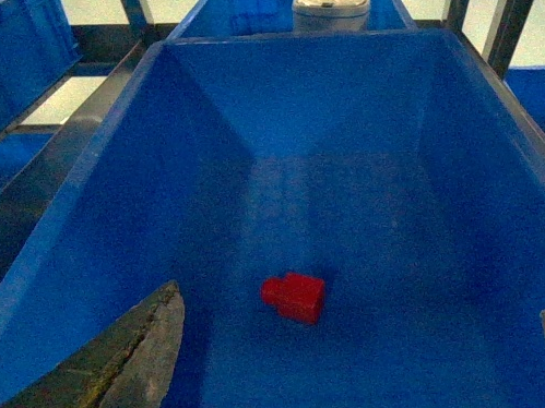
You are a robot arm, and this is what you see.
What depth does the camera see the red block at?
I'd estimate 40.2 centimeters.
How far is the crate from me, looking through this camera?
It's about 89.0 centimeters away.
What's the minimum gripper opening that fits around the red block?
Somewhere near 5.9 centimeters.
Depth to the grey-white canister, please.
That's 72.8 centimeters.
